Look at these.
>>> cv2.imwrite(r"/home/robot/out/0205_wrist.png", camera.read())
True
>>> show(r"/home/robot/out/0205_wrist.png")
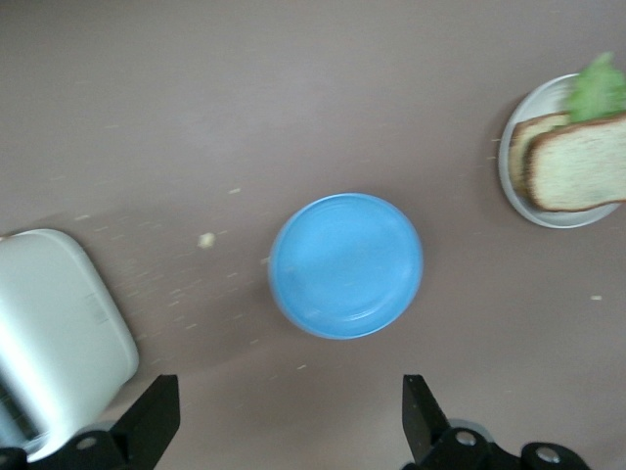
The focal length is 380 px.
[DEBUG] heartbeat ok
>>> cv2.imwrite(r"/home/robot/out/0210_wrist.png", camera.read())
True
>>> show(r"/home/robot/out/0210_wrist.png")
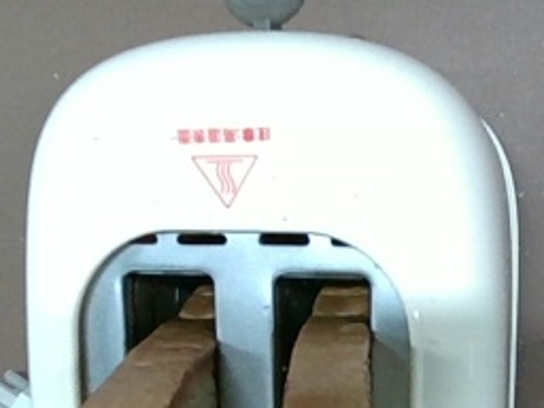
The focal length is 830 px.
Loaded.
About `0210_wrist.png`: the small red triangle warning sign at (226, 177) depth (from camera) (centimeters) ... 21
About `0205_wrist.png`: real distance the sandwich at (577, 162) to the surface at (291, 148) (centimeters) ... 36
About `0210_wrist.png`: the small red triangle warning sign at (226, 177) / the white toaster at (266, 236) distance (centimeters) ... 2
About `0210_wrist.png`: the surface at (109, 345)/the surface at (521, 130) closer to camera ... surface at (109, 345)
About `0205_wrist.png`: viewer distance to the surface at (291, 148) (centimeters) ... 48
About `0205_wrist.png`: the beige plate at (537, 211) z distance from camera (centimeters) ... 51
